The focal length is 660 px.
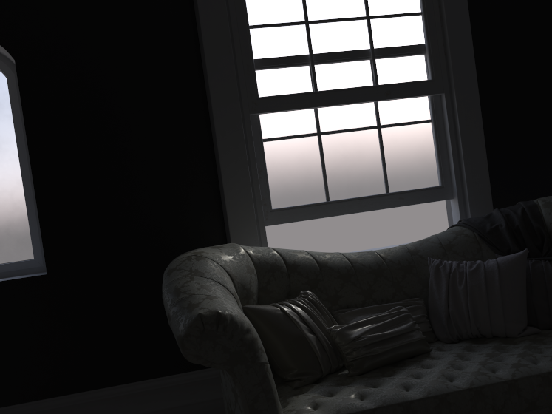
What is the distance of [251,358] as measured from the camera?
8.38 ft

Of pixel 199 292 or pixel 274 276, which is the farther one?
pixel 274 276

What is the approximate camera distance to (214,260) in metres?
3.21

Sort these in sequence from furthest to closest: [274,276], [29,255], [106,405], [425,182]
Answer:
[425,182]
[29,255]
[106,405]
[274,276]

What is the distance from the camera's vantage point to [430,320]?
3.64 meters

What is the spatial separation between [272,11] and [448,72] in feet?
4.19

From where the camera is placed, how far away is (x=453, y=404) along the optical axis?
2.77m

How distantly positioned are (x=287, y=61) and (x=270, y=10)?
0.34m

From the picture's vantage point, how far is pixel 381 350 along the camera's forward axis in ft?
10.3

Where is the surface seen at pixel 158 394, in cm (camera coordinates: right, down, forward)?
(-74, 118, 406)

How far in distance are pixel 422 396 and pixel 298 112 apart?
85.5 inches

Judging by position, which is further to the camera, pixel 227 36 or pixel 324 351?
pixel 227 36

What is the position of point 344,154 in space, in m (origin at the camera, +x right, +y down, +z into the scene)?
(0.46, -0.35, 4.41)

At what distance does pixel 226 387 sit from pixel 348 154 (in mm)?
2099

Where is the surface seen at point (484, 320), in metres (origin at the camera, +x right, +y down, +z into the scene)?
(1.09, 0.60, 3.46)

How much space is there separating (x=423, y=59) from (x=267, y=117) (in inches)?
45.6

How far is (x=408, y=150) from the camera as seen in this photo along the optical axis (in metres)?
4.53

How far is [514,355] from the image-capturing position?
3099 millimetres

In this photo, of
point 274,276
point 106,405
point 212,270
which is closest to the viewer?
point 212,270

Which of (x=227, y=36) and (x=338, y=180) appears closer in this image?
(x=227, y=36)

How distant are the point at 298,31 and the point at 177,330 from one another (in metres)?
2.44

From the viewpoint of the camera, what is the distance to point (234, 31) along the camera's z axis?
4.17 m

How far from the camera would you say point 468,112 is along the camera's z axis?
4530 mm
